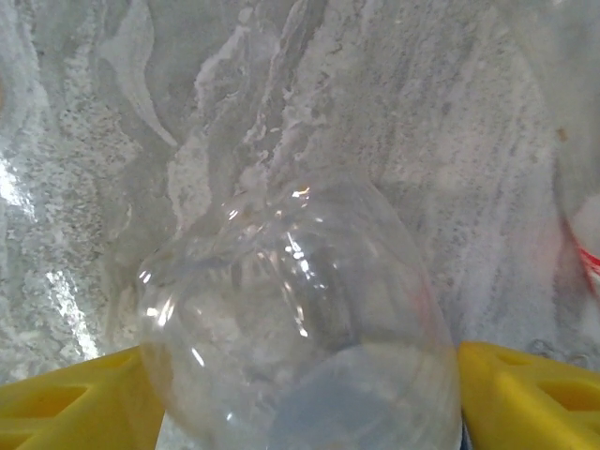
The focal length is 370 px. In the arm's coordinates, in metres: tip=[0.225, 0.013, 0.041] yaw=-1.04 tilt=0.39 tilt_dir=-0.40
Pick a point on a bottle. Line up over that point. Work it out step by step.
Bottle: at (294, 332)
Where the gripper would land: (309, 363)
Gap right in the image ≈ -0.003 m
Gap up in the image ≈ 0.010 m
Image right, in the arm's axes = (cos(yaw), sin(yaw)) = (cos(-1.04), sin(-1.04)) = (0.506, -0.862)
Image up, in the arm's axes = (-sin(yaw), cos(yaw)) = (0.862, 0.506)
Move = gap right · image right + gap up · image up = -0.003 · (0.506, -0.862) + 0.010 · (0.862, 0.506) = (0.007, 0.008) m
New position = tip + move = (0.225, 0.013) + (0.007, 0.008) = (0.232, 0.021) m
Distance to move = √(0.007² + 0.008²) = 0.011 m
Lined up to begin with (within 0.02 m)? 0.011 < 0.02, so yes
